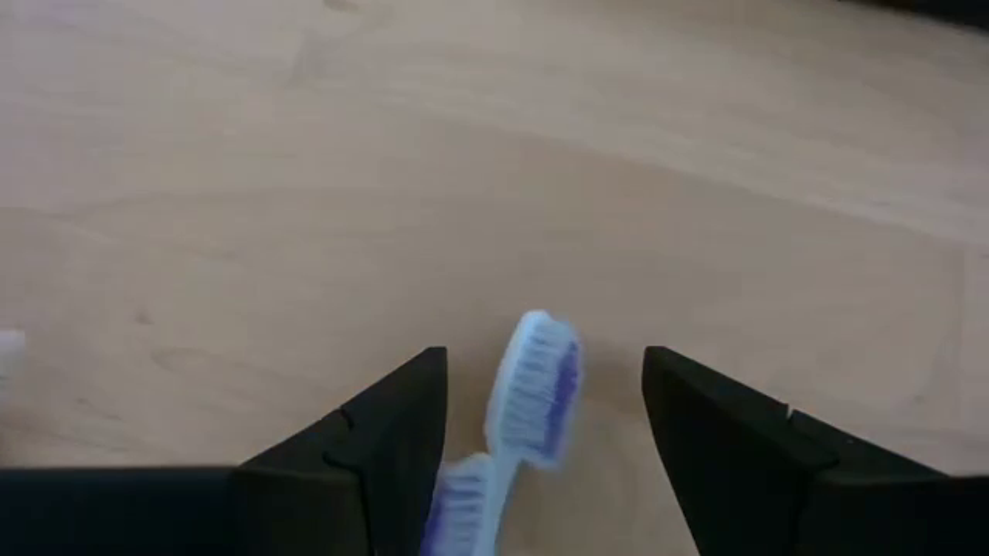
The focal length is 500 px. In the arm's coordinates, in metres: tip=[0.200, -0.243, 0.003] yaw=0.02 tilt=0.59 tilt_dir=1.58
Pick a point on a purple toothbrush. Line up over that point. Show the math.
Purple toothbrush: at (533, 383)
Going straight down, the gripper lands at: (546, 363)
Offset right in the picture ≈ -0.003 m
Offset up in the picture ≈ -0.005 m
Picture right, in the arm's axes = (cos(yaw), sin(yaw)) = (cos(0.02), sin(0.02)) = (1.000, 0.020)
Picture up, in the arm's axes = (-sin(yaw), cos(yaw)) = (-0.020, 1.000)
Move = offset right * picture right + offset up * picture up = -0.003 * (1.000, 0.020) + (-0.005) * (-0.020, 1.000) = (-0.003, -0.005) m
Goal = tip + move = (0.200, -0.243) + (-0.003, -0.005) = (0.197, -0.248) m
Length of the move = sqrt((-0.003)^2 + (-0.005)^2) = 0.006 m
Lined up already (within 0.02 m)? 0.006 < 0.02, so yes
